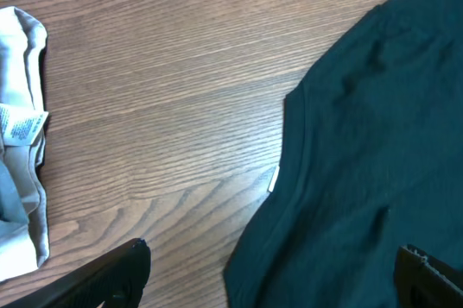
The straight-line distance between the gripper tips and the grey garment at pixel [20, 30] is 12.8 in.
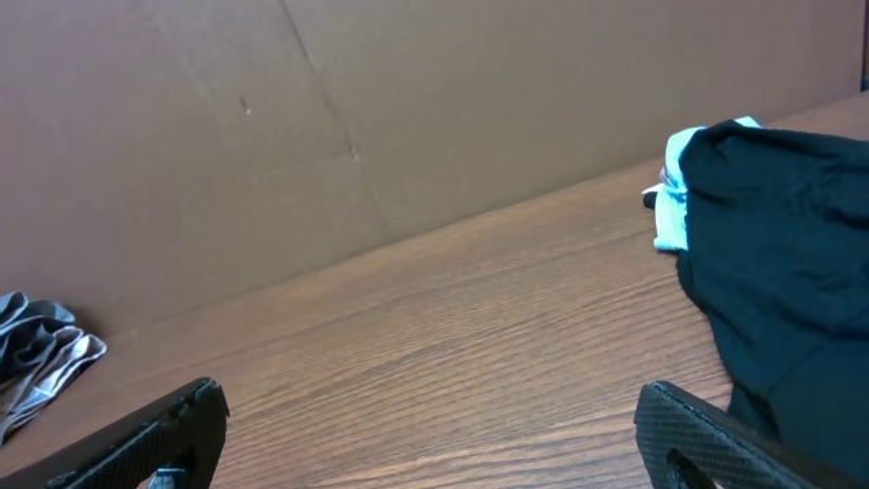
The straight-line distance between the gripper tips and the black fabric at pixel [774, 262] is 12.9 in.
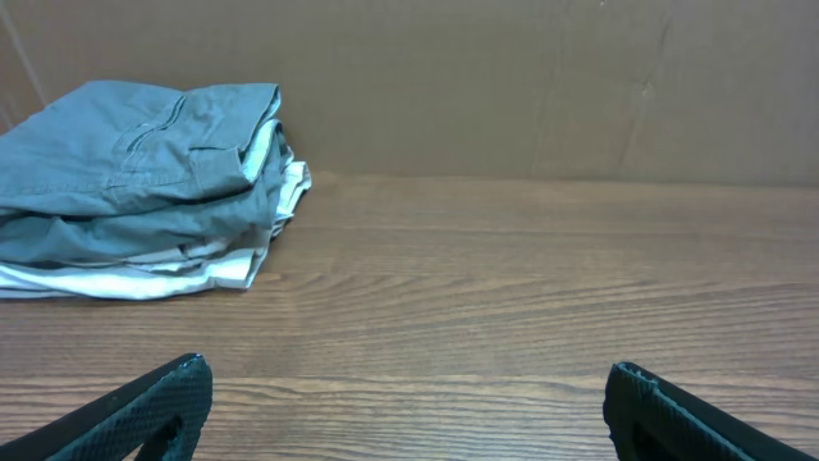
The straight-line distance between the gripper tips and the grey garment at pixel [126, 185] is 13.5 in.
